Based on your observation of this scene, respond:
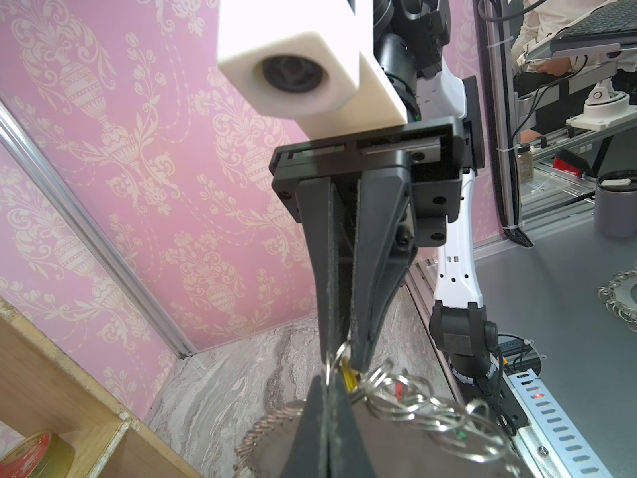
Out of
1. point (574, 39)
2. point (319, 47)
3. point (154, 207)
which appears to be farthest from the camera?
point (154, 207)

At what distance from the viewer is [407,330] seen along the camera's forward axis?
1.921 ft

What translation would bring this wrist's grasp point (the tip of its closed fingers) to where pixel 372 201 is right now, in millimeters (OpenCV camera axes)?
(21, -65, 24)

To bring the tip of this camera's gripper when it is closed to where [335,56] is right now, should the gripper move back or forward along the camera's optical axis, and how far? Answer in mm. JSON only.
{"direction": "back", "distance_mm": 20}

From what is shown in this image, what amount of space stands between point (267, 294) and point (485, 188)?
64.5 centimetres

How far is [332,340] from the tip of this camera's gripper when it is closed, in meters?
0.021

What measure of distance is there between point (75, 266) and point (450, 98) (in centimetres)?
84.9

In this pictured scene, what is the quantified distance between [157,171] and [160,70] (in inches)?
8.13

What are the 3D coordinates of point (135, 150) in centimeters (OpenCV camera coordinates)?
(-42.2, -19.2, 63.5)

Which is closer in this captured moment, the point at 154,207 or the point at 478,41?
the point at 478,41

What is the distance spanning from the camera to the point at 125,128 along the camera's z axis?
61.3 centimetres

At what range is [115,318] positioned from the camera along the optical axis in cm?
72.2

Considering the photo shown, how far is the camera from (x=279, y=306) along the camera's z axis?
2.696ft

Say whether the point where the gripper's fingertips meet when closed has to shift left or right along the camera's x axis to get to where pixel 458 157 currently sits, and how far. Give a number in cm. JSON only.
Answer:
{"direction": "right", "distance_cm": 6.5}

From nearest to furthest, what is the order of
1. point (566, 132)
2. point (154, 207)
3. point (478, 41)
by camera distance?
point (478, 41) → point (154, 207) → point (566, 132)

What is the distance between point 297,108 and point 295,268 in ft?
2.227

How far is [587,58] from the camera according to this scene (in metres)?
0.497

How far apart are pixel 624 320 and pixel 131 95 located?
100.7cm

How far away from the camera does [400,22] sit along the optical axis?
192 mm

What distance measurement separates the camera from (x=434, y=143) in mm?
123

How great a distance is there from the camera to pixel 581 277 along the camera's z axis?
0.512 m

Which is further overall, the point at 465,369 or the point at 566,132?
the point at 566,132

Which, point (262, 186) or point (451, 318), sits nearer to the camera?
point (451, 318)

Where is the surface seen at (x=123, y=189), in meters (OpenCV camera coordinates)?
(-0.477, -0.115, 0.674)

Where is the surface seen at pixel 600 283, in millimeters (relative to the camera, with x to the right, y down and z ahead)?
(533, 78, 487)

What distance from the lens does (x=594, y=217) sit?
1.911 ft

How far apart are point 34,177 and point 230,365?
612 millimetres
